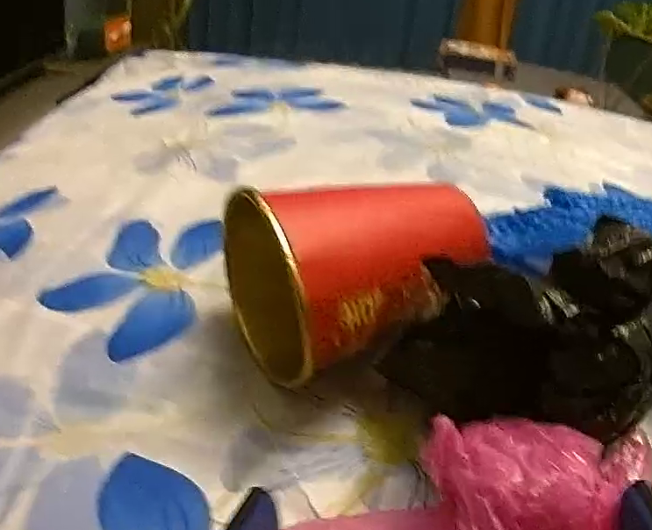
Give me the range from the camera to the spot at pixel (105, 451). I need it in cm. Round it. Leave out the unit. 16
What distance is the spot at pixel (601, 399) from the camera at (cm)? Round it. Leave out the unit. 12
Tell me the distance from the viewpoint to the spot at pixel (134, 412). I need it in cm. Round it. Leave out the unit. 17
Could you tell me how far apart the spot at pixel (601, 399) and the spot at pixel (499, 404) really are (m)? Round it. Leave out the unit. 0.03
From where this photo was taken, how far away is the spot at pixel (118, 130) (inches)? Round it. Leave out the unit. 16
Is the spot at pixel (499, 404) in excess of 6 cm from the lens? yes
